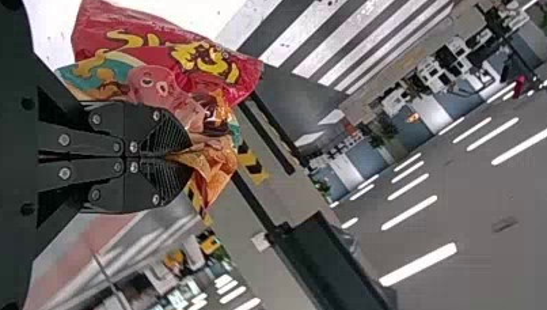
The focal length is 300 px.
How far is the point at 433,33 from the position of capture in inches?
225.29

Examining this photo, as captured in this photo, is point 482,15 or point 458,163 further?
point 458,163

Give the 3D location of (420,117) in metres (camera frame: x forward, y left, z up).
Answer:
(12.698, -6.448, 1.647)

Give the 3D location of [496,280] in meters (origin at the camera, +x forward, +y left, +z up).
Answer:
(2.540, -1.989, -1.124)

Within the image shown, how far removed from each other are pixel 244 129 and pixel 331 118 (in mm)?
5218

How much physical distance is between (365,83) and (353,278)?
5.275 m

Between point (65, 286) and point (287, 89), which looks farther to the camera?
point (65, 286)

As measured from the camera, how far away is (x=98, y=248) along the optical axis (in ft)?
14.143

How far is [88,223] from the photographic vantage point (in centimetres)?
319.6

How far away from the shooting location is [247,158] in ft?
7.562

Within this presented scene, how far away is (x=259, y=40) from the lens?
6.942 feet

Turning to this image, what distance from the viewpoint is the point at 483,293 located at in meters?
2.505

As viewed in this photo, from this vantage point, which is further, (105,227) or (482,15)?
(482,15)

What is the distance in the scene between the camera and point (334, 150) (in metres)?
14.076

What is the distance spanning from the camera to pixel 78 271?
472.8 centimetres

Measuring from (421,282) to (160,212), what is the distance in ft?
12.482

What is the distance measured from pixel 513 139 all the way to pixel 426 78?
2965 mm
